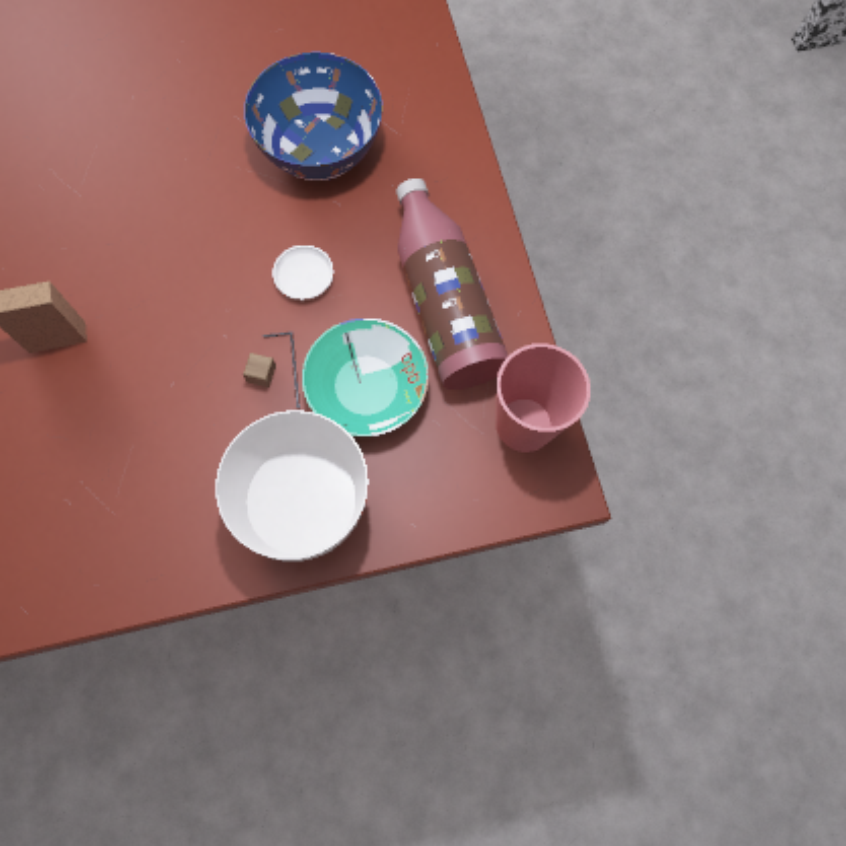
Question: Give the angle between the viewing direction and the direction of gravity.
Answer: 18 deg

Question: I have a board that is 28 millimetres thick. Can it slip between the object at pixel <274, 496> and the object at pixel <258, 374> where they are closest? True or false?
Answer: true

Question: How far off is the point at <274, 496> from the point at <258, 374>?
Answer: 113 millimetres

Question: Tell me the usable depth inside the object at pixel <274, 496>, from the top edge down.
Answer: 67 millimetres

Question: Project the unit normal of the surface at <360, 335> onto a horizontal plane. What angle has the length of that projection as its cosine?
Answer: 46 deg

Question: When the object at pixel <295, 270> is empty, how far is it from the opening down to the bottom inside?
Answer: 9 millimetres

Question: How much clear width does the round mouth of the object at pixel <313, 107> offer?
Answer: 134 millimetres

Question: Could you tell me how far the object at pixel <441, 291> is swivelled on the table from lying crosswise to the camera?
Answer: 73 deg

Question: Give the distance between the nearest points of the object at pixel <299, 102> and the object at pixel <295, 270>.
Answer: 67 millimetres

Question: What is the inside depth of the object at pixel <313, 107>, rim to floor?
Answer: 61 millimetres

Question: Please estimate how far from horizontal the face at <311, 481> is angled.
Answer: 0 deg

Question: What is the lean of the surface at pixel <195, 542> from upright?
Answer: 90 deg

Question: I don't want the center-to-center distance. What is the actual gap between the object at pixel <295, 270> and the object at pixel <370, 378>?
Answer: 50 millimetres

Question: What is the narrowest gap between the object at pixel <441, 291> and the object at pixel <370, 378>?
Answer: 7 millimetres

